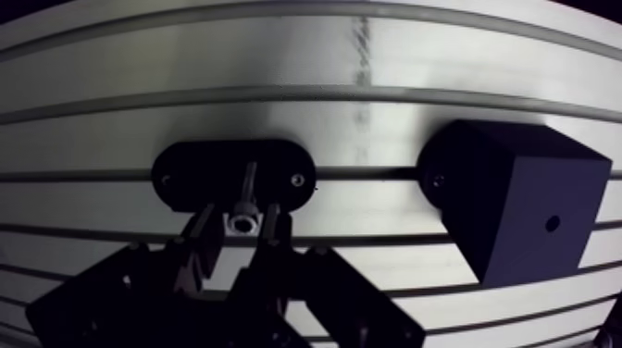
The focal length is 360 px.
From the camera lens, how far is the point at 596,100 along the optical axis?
19.5 cm

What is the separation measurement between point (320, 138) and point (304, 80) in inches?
1.43

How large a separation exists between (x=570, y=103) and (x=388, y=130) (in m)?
0.14

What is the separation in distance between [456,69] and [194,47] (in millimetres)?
156

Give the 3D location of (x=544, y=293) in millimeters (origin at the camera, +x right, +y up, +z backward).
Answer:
(224, -104, -268)

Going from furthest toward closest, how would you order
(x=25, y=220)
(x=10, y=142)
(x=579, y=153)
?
1. (x=25, y=220)
2. (x=10, y=142)
3. (x=579, y=153)

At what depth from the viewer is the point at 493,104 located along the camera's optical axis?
0.20 metres

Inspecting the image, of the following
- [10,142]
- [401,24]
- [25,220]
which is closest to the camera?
[401,24]

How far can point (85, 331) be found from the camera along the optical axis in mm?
96

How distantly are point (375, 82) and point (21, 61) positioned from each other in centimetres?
24.9

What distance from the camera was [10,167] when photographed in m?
0.22

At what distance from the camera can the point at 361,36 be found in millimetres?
187

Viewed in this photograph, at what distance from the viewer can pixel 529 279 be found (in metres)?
0.17

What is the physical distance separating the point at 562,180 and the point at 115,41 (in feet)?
0.87

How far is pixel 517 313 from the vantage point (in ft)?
0.90

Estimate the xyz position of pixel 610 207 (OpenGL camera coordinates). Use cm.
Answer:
(27.3, -2.2, -23.2)

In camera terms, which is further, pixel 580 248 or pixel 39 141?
pixel 39 141

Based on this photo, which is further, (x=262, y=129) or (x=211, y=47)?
(x=262, y=129)

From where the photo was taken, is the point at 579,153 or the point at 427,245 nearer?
the point at 579,153

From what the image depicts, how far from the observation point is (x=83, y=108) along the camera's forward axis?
0.678ft

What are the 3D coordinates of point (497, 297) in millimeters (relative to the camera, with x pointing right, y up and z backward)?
(166, -99, -266)

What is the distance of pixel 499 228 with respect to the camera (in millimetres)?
156

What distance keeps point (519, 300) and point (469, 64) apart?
0.712 feet
